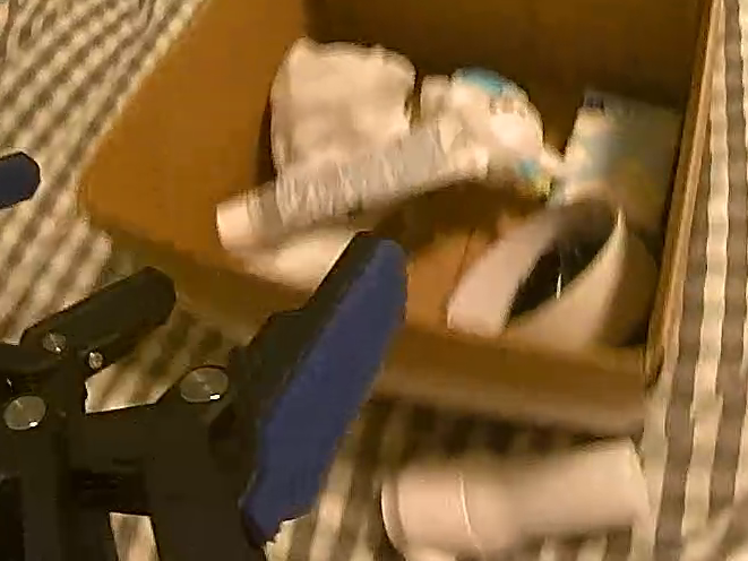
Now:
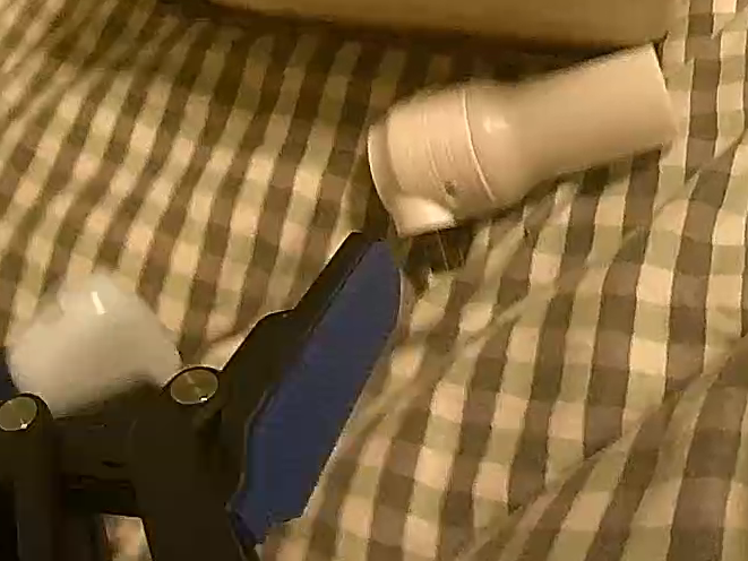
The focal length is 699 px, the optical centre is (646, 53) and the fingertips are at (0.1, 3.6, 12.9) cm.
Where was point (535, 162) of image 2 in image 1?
[523, 532]
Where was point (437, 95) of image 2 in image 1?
[441, 471]
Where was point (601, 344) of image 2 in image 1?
out of view
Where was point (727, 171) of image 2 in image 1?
[679, 558]
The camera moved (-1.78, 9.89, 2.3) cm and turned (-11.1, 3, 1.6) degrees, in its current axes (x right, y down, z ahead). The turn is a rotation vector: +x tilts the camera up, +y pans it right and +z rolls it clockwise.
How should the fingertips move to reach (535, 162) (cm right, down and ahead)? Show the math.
Match in image 1: (523, 532)
Lens distortion: too large to triangulate
Depth ~ 21.1 cm
Right of the camera = (x - centre x) * depth / focal length = (535 - 646) * 21.1 / 699 = -3.4 cm
Down from the camera = (y - centre y) * depth / focal length = (162 - 53) * 21.1 / 699 = 3.3 cm
From the fingertips = (right, down, depth) - fingertips = (-3.4, 3.3, 21.1) - (0.1, 3.6, 12.9) = (-3.5, -0.3, 8.2) cm
Would the fingertips close on that exact spot? no
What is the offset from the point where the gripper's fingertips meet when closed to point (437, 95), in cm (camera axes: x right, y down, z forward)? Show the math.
Match in image 1: (441, 471)
Lens distortion: too large to triangulate
Depth ~ 22.0 cm
Right of the camera ~ -6.8 cm
Down from the camera ~ 1.4 cm
From the fingertips = (right, down, depth) - fingertips = (-6.8, 1.4, 22.0) - (0.1, 3.6, 12.9) = (-6.9, -2.2, 9.1) cm
Would the fingertips close on that exact spot? no
